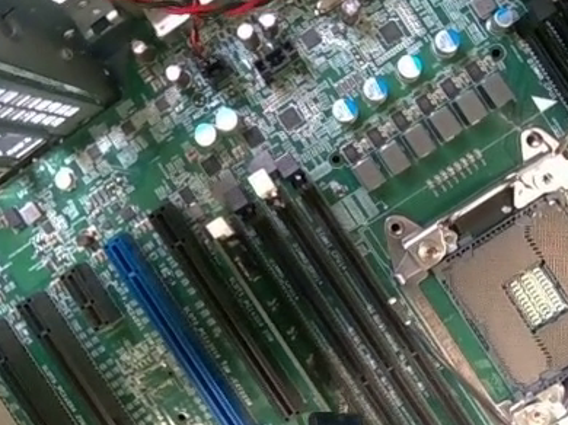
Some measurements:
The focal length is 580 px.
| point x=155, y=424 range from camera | 220mm |
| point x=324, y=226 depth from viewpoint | 203mm |
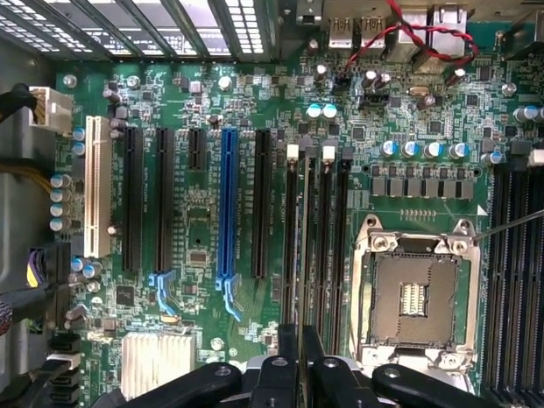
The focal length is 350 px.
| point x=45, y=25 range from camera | 173mm |
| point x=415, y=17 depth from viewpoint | 180mm |
